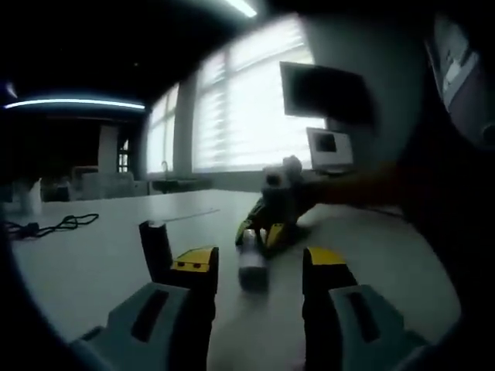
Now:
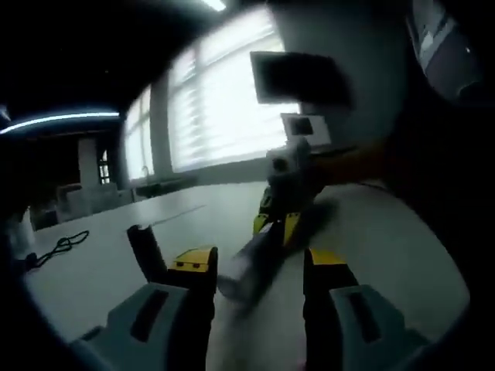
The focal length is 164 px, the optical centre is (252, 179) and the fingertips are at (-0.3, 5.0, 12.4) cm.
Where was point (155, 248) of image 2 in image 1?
[167, 248]
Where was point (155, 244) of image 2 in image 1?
[167, 244]
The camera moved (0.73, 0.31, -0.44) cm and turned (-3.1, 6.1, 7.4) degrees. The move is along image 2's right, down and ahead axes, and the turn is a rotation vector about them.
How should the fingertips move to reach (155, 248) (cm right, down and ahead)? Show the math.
In image 1: (167, 248)
Lens distortion: too large to triangulate
Depth by eye ≈ 13.4 cm
Right of the camera ≈ -9.8 cm
Down from the camera ≈ 7.0 cm
From the fingertips = (right, down, depth) - fingertips = (-9.8, 7.0, 13.4) - (-0.3, 5.0, 12.4) = (-9.5, 2.0, 1.0) cm
If I closed now, would that point be between the fingertips? no
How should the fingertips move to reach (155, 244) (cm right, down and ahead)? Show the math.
In image 1: (167, 244)
Lens distortion: too large to triangulate
Depth by eye ≈ 13.6 cm
Right of the camera ≈ -9.8 cm
Down from the camera ≈ 6.6 cm
From the fingertips = (right, down, depth) - fingertips = (-9.8, 6.6, 13.6) - (-0.3, 5.0, 12.4) = (-9.5, 1.6, 1.2) cm
If I closed now, would that point be between the fingertips? no
